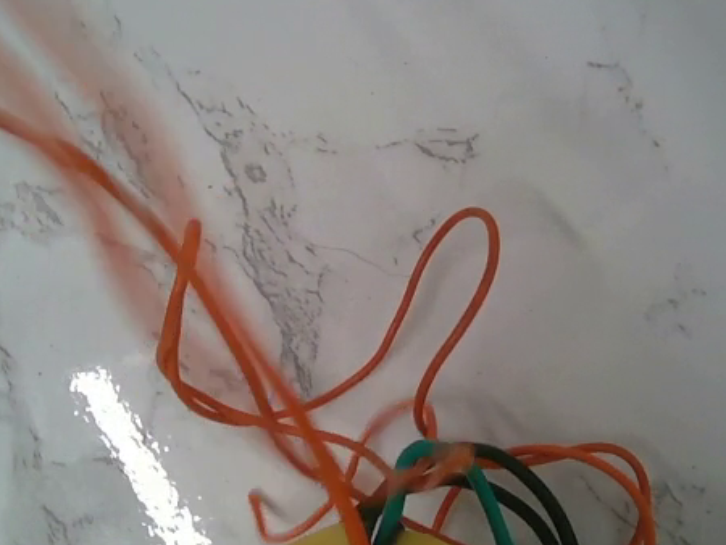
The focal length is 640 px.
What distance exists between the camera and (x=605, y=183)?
0.134 metres

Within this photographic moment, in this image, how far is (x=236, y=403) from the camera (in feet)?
0.460

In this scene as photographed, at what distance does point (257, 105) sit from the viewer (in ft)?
0.501

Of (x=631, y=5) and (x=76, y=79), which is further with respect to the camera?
(x=76, y=79)

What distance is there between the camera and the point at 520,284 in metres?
0.133

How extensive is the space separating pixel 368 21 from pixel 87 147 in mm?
75

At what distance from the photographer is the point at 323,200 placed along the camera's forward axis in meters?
0.145

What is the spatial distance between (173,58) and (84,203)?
4.1 centimetres

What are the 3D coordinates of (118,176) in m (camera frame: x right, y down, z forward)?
(-0.059, -0.023, 0.156)

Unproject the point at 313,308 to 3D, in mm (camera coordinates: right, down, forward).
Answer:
(-11, 8, 141)

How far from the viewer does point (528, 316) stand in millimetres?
132

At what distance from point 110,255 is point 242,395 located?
0.156ft

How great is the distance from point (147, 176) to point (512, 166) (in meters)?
0.085

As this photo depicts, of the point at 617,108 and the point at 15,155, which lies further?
the point at 15,155

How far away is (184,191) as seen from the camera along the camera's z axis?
0.500ft

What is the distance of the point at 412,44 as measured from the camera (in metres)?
0.148

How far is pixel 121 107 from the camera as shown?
0.160 meters

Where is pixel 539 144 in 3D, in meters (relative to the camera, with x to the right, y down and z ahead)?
(0.038, -0.027, 0.138)

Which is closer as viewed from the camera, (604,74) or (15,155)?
(604,74)

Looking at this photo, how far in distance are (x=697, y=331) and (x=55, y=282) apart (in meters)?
0.144
